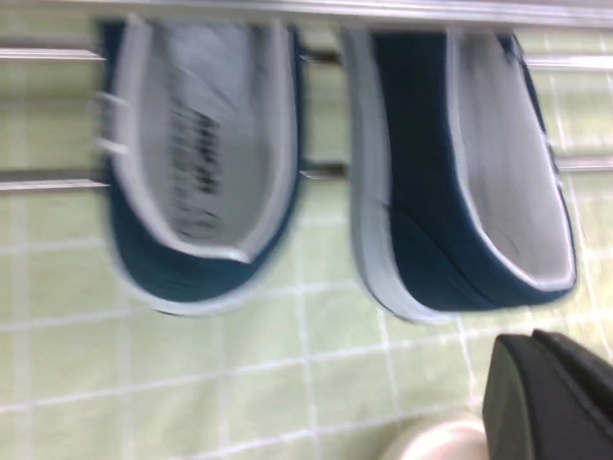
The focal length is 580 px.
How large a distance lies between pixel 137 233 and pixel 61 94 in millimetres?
169

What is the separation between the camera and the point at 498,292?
0.639ft

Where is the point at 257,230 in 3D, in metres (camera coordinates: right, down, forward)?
(-0.016, 0.000, 0.190)

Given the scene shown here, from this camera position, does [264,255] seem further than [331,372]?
No

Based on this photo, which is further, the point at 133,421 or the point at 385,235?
the point at 133,421

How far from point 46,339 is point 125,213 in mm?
137

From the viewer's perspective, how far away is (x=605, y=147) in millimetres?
398

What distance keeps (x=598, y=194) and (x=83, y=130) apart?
0.327m

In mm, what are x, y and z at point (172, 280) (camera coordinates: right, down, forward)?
(-45, 17, 193)

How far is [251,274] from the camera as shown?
0.191 metres

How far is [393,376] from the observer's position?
1.077 ft

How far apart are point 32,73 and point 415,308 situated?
0.243m

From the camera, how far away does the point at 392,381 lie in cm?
32.8

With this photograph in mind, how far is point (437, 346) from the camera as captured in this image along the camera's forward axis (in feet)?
1.111

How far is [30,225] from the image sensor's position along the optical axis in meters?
0.299

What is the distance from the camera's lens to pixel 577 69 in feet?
1.336

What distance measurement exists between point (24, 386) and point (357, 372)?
0.564ft

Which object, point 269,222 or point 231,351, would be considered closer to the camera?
point 269,222

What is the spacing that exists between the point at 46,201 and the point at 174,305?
0.138m

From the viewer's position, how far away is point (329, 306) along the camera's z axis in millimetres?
328

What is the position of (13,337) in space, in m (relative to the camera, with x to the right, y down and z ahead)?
(-0.145, 0.053, 0.286)

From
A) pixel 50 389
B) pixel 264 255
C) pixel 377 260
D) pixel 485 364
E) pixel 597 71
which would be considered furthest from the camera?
pixel 597 71

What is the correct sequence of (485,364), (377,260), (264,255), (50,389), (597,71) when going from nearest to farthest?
(264,255) → (377,260) → (50,389) → (485,364) → (597,71)
